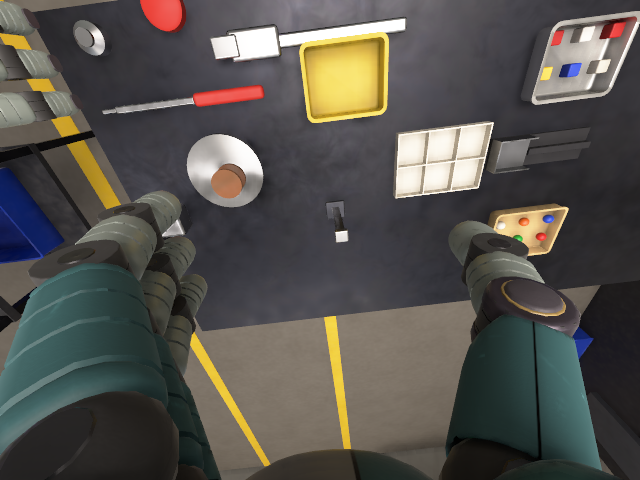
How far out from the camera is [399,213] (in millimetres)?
727

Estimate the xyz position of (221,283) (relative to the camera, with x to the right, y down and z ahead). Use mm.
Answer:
(-320, 141, 830)

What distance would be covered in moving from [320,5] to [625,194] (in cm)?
96.2

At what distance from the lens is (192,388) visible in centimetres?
265.1

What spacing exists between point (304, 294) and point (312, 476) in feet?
2.795

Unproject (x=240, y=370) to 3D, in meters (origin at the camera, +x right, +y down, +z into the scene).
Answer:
(-0.786, 1.291, 2.527)

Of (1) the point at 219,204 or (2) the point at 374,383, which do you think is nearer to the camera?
(1) the point at 219,204

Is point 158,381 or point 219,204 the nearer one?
point 158,381

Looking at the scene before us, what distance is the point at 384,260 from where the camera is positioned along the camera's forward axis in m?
0.814

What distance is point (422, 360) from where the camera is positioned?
2596 millimetres

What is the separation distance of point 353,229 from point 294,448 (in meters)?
4.105

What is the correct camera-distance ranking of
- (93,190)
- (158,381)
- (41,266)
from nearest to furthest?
(158,381)
(41,266)
(93,190)

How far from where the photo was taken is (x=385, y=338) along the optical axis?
237.7 centimetres

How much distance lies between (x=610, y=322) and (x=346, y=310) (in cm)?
261.8

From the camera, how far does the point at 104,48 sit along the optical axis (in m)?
0.485

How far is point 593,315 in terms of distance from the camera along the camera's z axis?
2236 millimetres

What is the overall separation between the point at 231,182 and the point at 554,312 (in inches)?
22.82

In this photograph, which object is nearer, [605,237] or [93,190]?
[605,237]

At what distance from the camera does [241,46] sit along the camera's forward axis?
0.492 m

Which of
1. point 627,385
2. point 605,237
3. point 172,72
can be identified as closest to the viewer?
point 172,72

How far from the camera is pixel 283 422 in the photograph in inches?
123.93

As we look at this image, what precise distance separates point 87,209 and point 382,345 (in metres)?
2.498

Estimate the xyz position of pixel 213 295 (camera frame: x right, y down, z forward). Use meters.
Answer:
(-0.357, 0.186, 0.856)
